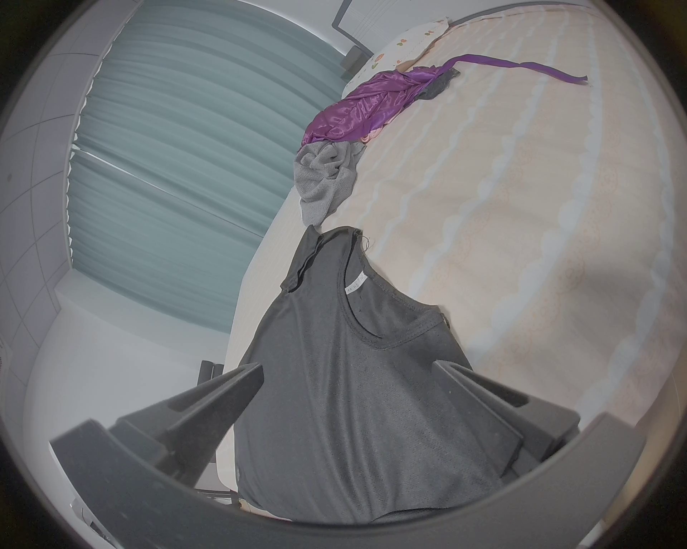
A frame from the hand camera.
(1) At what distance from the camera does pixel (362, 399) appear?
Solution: It's 15.3 cm away.
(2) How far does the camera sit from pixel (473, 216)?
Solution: 13.4 cm, roughly.
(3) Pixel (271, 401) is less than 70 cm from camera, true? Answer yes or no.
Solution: yes
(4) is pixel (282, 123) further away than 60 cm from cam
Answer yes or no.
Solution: yes
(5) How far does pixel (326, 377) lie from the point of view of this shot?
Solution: It's about 20.0 cm away.
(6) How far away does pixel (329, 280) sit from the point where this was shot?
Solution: It's 27.8 cm away.
